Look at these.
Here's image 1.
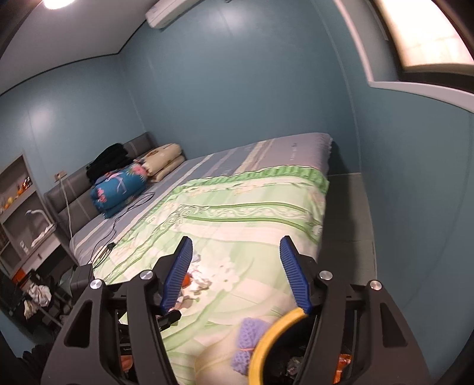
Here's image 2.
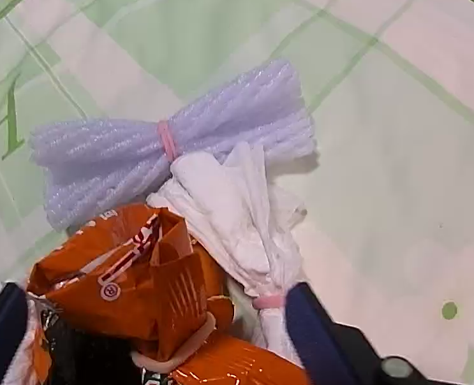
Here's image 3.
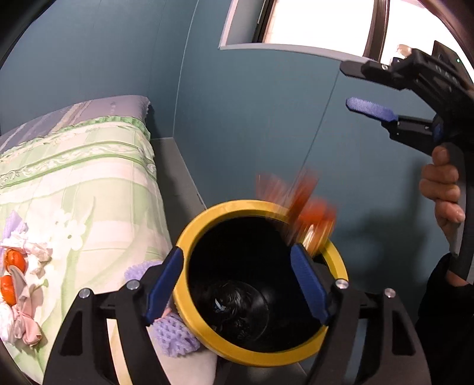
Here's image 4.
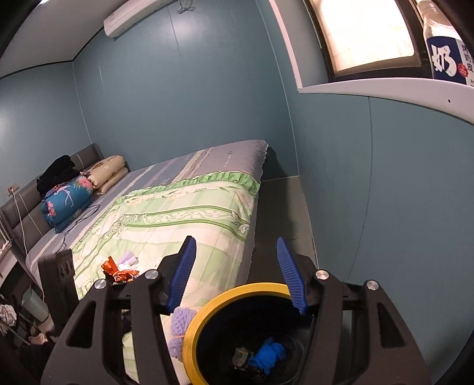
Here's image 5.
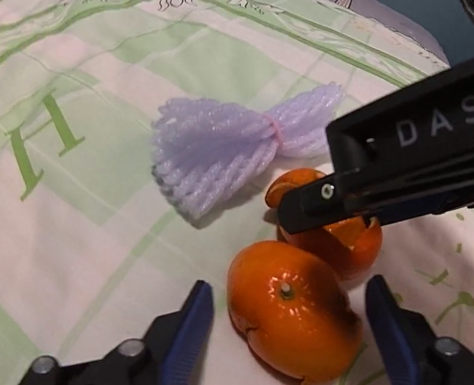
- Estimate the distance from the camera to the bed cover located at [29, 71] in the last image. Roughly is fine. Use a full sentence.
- In camera coordinates, the bed cover located at [29, 71] in the last image has a depth of 0.2 meters.
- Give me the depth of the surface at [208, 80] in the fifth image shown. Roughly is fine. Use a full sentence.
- The surface at [208, 80] in the fifth image shown has a depth from the camera of 0.3 meters.
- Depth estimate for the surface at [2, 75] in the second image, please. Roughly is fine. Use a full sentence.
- From where the picture was taken, the surface at [2, 75] in the second image is about 0.3 meters away.
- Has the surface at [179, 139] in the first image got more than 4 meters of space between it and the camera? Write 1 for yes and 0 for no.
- 0
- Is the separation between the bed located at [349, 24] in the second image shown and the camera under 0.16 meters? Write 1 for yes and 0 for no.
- 0
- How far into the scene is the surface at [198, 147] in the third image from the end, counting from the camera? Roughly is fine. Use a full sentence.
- The surface at [198, 147] in the third image from the end has a depth from the camera of 1.0 meters.
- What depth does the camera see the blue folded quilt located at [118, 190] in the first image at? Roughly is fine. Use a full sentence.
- The range from the camera to the blue folded quilt located at [118, 190] in the first image is 1.5 meters.
